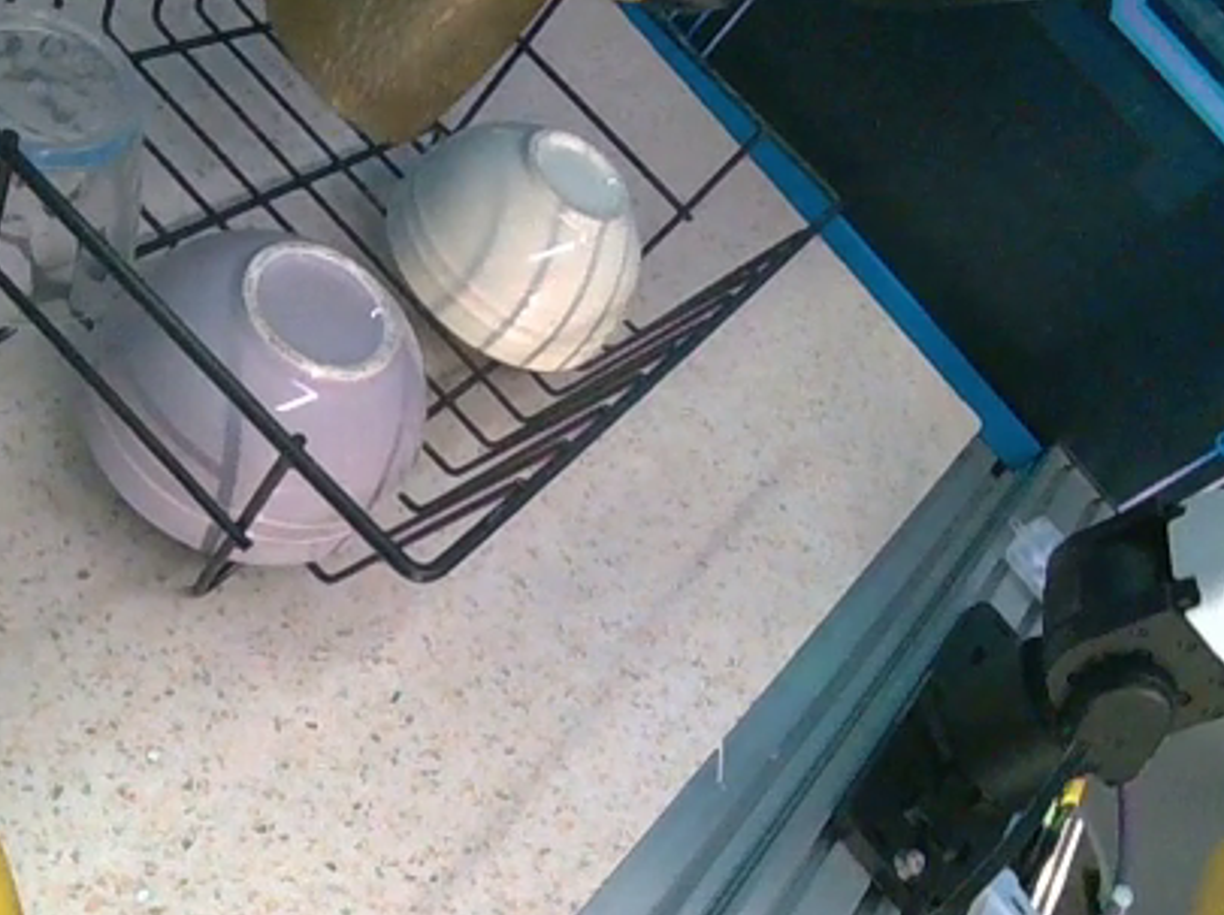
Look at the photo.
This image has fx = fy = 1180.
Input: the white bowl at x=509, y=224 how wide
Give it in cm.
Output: ~10.5 centimeters
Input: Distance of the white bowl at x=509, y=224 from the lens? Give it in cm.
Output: ~46.5 centimeters
